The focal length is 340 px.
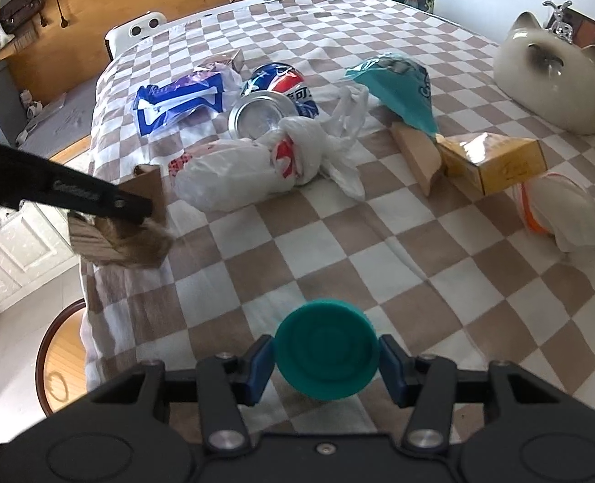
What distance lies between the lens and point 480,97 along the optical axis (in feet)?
1.125

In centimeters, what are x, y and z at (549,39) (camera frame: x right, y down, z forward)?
(28.7, -24.8, 26.4)

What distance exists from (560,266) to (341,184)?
17.7 centimetres

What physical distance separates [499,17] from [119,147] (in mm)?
1258

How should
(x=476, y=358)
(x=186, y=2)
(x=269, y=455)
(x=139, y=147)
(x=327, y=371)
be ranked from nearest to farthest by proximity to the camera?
1. (x=269, y=455)
2. (x=327, y=371)
3. (x=476, y=358)
4. (x=139, y=147)
5. (x=186, y=2)

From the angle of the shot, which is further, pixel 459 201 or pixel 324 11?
pixel 324 11

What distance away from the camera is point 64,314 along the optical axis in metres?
0.503

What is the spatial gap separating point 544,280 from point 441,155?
0.423 ft

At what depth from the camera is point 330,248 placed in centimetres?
22.6

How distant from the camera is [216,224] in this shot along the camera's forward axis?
0.827ft

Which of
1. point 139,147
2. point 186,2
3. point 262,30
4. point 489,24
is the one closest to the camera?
point 139,147

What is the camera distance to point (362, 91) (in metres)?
0.253

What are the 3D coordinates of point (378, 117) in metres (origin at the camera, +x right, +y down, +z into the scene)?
(0.080, -0.128, 0.323)

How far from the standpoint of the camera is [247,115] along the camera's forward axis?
27.8 centimetres

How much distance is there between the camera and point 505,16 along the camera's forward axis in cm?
83.3

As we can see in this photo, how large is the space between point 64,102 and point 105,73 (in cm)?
81.1

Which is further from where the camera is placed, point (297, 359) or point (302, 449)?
point (297, 359)

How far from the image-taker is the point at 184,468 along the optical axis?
45 millimetres

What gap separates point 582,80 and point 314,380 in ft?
1.350

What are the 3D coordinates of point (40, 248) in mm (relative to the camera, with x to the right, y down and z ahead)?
(-1038, 10, 1077)

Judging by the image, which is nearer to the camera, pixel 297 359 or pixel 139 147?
pixel 297 359

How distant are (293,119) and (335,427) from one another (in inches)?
8.42

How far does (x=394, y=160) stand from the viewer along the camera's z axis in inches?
10.96
